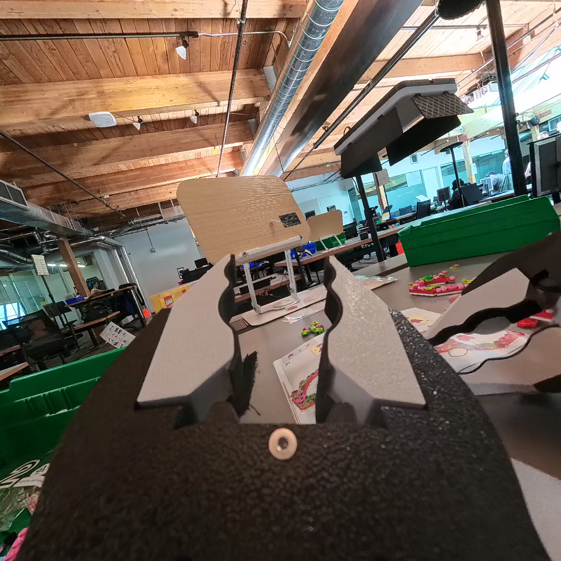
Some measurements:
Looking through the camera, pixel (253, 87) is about 3.36 m away.
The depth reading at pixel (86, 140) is 3.78 m.
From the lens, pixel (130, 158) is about 3.99 m away.
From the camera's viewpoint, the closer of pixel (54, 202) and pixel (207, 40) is pixel (207, 40).
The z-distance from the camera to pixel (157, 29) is 2.43 m.
